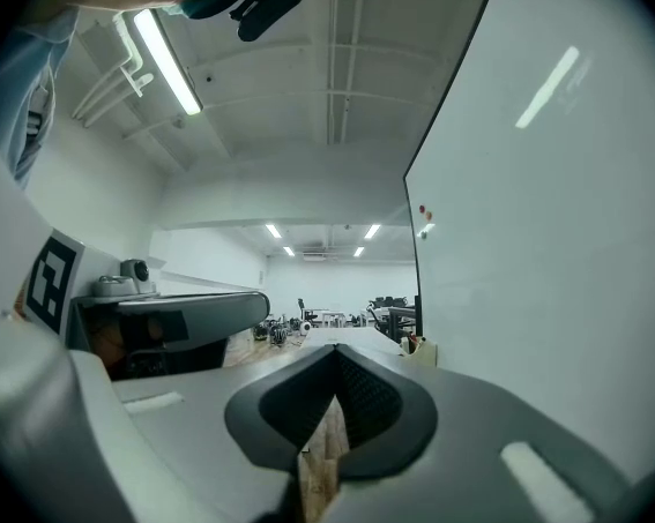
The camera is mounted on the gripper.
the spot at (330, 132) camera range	2.09 meters.
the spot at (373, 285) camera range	5.48 meters.
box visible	Yes.
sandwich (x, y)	Not in the image.
